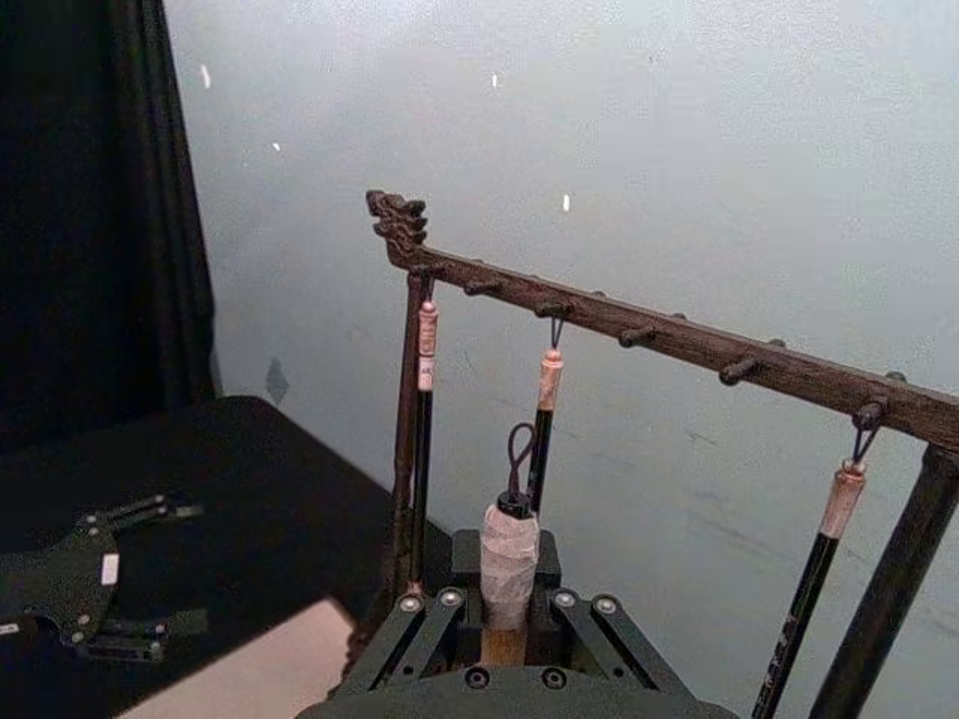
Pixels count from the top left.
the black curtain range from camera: 86.7 centimeters
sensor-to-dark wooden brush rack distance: 18.1 centimeters
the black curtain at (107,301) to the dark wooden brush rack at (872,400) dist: 96.3 centimeters
